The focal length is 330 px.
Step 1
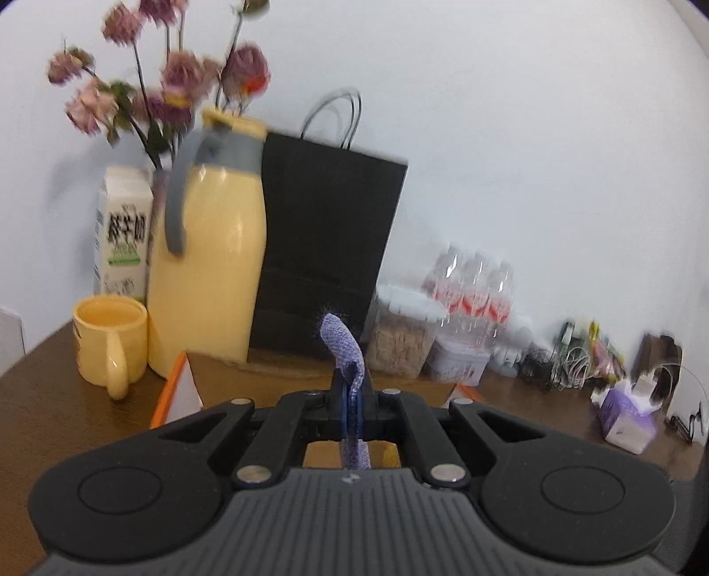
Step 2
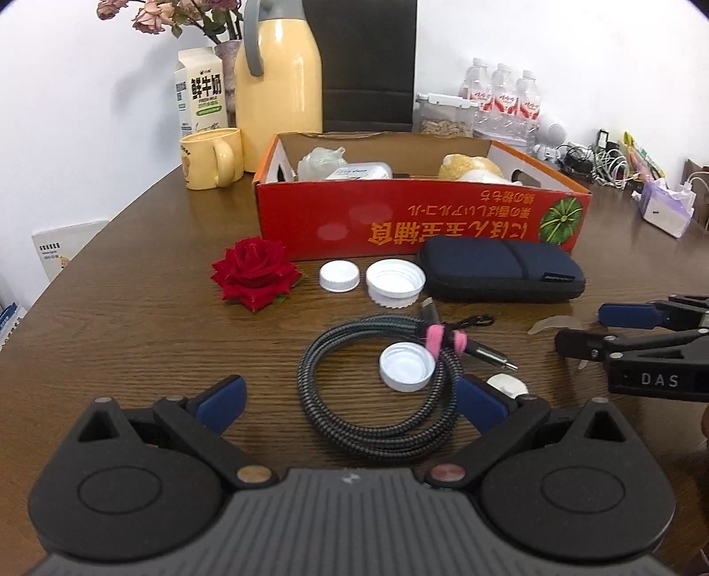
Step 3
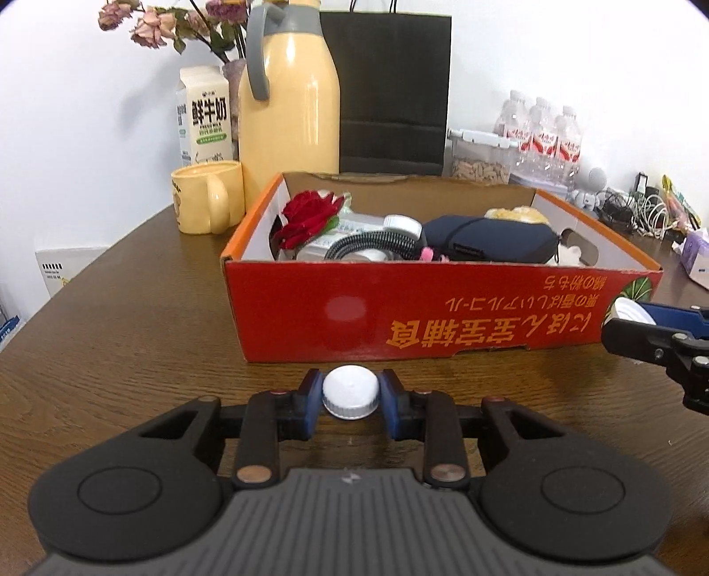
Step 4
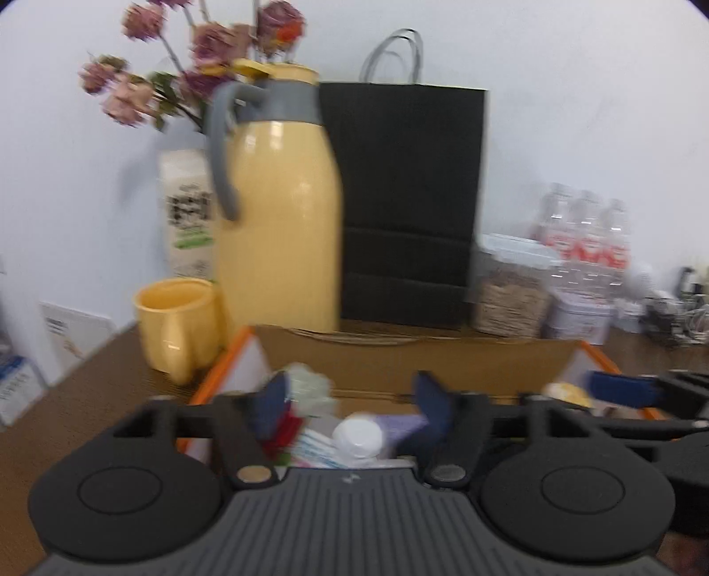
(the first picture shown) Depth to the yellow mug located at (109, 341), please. 261 mm
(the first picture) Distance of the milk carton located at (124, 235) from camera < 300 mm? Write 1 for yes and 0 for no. 0
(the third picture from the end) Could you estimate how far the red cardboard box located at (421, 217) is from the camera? 260 mm
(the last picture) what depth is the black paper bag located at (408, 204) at 409 mm
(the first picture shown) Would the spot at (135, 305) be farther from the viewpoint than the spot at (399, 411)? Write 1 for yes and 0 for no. 1
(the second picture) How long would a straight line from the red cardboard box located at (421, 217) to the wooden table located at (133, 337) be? 241 mm
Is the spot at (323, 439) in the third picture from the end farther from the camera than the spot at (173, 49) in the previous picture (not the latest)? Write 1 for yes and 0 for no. 0
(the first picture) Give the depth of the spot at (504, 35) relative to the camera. 498 mm
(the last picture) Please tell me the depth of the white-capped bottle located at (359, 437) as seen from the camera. 193 mm
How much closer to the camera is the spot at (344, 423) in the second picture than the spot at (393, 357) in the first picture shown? 373 mm
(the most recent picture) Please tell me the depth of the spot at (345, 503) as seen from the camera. 51 mm
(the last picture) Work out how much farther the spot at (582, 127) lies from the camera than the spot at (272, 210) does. 122 mm
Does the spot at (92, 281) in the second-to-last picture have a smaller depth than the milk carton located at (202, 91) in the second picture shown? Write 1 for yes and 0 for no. 1
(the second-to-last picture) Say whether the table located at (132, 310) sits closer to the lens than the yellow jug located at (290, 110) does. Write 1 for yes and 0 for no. 1
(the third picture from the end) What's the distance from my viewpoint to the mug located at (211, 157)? 401 mm
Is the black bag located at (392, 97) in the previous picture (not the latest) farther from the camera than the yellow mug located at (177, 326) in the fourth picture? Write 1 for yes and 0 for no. 1
